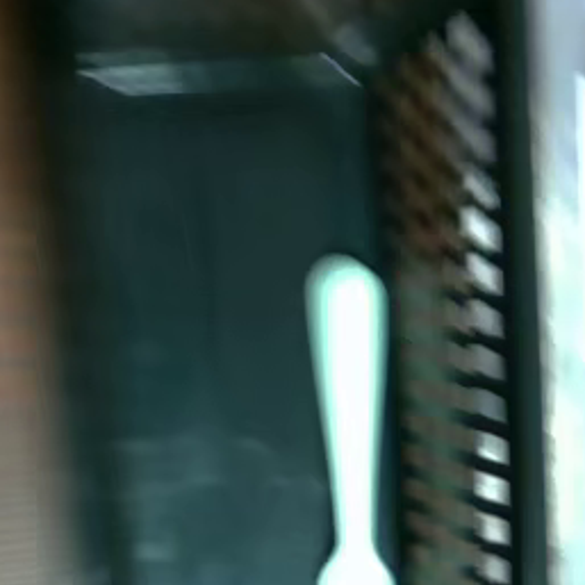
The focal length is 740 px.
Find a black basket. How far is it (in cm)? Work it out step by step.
Location: (285, 117)
Edges: (66, 396), (539, 377)
Apparent size = √((539 − 66)² + (396 − 377)²) = 473 px
Physical size ≈ 15.3 cm
Distance = focal length × physical size ÷ apparent size = 740 × 15.3 ÷ 473 = 23.9 cm
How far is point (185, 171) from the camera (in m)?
0.255
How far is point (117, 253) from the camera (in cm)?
25.5
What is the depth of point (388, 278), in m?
0.264
